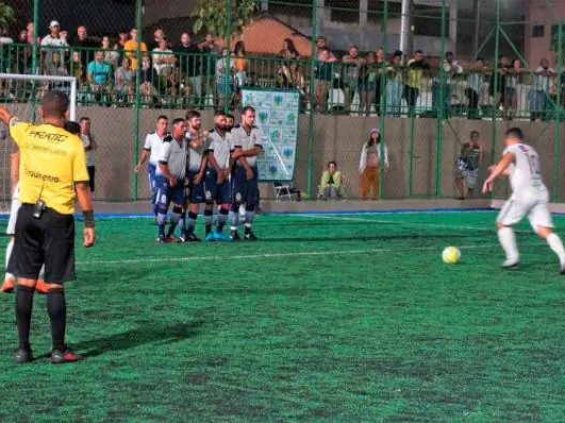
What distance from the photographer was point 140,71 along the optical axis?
26874 millimetres

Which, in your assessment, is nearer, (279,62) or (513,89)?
(279,62)

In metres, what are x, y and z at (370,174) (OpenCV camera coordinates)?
(2.19, -0.91, 31.74)

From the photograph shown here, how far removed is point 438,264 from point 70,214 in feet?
28.5

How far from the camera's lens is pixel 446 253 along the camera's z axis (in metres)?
17.3

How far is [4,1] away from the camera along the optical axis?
30.9 m

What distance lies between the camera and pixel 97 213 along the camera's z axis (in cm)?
2557

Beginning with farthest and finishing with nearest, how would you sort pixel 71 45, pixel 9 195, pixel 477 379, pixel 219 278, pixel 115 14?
pixel 115 14
pixel 71 45
pixel 9 195
pixel 219 278
pixel 477 379

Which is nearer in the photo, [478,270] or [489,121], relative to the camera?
[478,270]

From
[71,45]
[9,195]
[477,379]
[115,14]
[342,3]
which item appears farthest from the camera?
[342,3]

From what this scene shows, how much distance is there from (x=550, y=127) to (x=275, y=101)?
9957 millimetres

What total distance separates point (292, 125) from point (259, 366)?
1931 cm

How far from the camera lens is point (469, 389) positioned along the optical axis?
28.2 ft

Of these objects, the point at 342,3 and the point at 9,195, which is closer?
the point at 9,195

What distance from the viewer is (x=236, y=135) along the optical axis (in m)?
19.9

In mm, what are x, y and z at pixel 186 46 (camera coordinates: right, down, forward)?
(-2058, -3556, 27580)

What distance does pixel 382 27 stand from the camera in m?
31.8

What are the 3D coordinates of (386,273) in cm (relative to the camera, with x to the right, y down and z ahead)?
(129, 77, 1589)

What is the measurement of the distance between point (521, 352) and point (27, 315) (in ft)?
12.7

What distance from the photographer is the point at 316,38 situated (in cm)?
3055

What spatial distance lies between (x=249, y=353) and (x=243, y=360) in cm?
35

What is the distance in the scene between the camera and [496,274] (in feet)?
52.6

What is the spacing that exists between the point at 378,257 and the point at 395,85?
1458 centimetres
